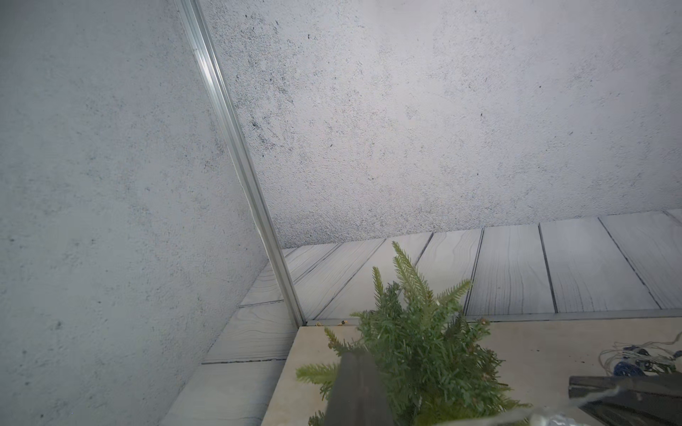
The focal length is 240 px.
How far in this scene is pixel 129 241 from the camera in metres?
0.342

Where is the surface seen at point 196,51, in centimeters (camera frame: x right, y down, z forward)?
(-30.9, -33.1, 48.3)

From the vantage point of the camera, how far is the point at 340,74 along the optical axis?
0.485 m

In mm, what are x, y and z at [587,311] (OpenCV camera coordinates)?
(615, 206, 614)

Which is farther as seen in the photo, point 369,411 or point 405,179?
point 405,179

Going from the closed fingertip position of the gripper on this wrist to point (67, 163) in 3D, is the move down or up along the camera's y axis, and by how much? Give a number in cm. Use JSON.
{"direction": "up", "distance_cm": 12.1}

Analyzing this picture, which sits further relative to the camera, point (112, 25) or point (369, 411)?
point (112, 25)

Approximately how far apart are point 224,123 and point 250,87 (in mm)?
92

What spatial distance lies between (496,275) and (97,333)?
772 mm

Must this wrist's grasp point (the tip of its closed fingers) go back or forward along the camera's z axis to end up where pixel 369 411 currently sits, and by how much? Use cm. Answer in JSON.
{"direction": "back", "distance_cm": 2.9}

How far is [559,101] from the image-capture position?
0.455 metres

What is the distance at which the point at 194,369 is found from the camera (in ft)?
1.372

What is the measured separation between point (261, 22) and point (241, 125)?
19.7cm

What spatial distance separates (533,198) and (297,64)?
0.582 m

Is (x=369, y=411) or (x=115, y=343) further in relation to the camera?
(x=115, y=343)

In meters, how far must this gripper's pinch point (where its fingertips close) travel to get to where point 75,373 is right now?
0.369

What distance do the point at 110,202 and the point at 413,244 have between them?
0.588 meters

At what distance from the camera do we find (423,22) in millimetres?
433

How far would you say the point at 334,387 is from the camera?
0.077 metres

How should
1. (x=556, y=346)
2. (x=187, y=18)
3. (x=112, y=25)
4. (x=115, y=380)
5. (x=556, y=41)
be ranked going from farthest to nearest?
(x=556, y=346) → (x=187, y=18) → (x=556, y=41) → (x=112, y=25) → (x=115, y=380)

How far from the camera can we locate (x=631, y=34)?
1.314ft

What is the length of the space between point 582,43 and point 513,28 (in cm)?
12.0

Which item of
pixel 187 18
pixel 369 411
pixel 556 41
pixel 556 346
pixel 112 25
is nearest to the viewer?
pixel 369 411

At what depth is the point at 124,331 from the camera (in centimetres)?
32.1

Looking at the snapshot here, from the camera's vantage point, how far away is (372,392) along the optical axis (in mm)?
73

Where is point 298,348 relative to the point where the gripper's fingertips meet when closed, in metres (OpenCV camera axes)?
(-0.142, 0.269, 0.571)

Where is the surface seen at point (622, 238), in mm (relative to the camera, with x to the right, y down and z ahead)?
(621, 25, 540)
